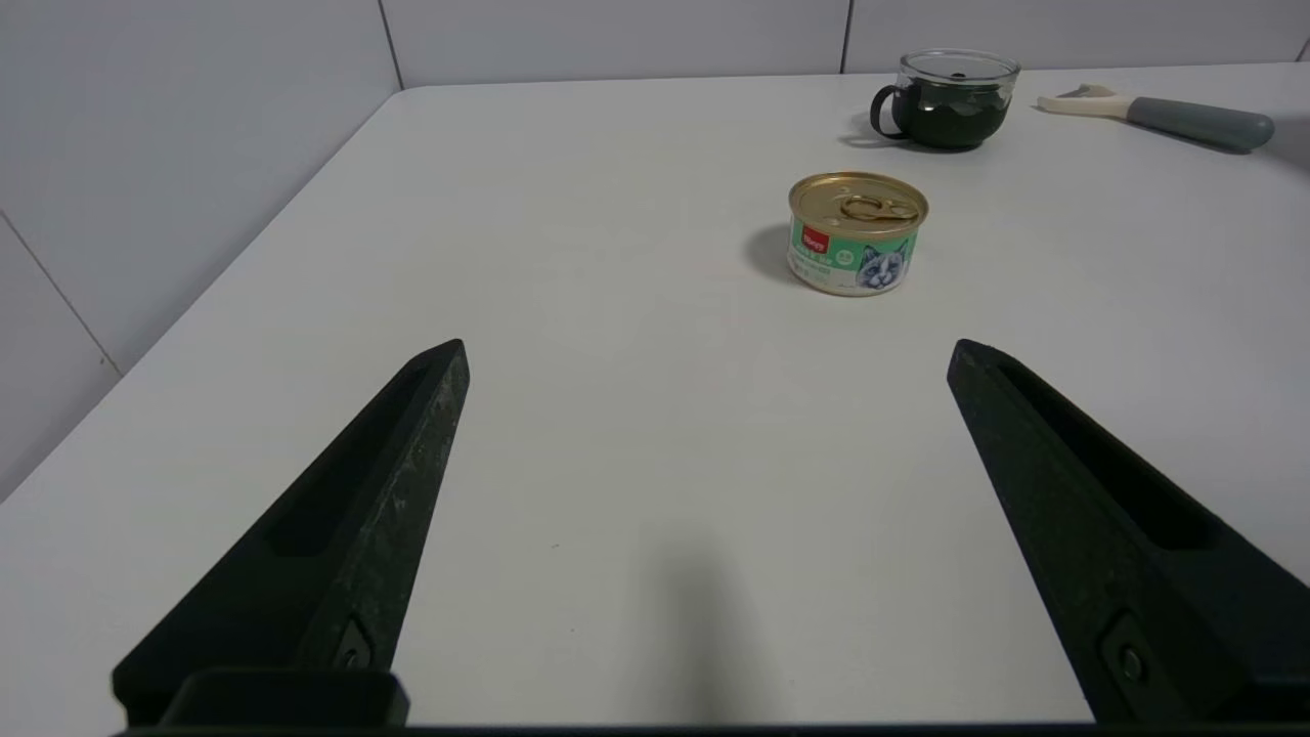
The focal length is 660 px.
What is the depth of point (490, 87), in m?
0.595
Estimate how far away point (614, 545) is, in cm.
22.6
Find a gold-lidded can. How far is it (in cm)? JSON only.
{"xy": [857, 208], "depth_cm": 32.6}
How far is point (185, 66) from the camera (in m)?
0.353
